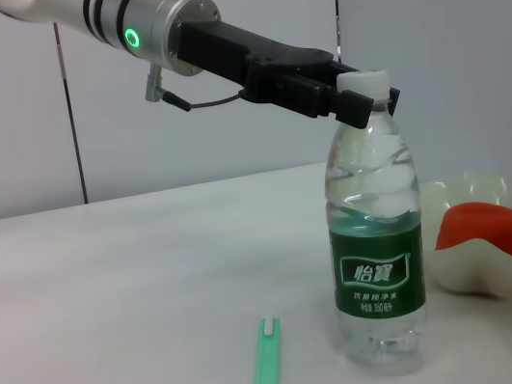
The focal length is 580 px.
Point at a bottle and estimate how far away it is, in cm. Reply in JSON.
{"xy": [371, 179], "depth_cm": 33.7}
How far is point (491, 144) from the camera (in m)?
0.668
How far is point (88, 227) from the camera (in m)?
0.698
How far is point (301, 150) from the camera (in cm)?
93.0
